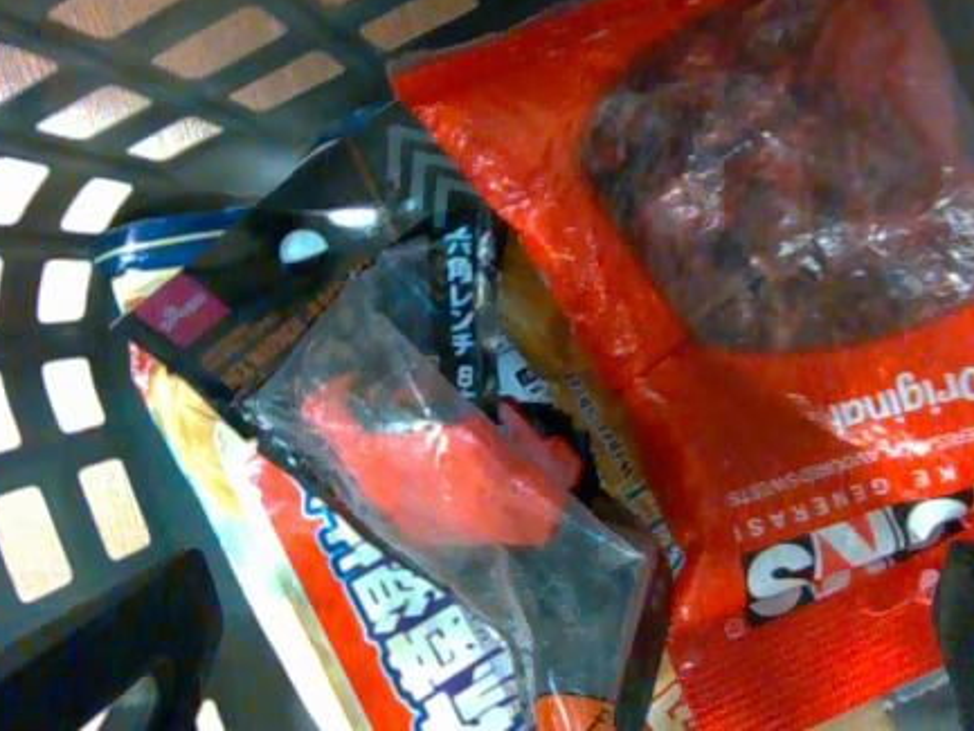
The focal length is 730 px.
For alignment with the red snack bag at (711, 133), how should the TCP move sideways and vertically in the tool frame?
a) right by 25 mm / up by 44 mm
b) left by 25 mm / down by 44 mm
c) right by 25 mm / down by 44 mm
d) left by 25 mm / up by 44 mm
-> a) right by 25 mm / up by 44 mm
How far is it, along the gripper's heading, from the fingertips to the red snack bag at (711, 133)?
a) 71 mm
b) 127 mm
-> a) 71 mm
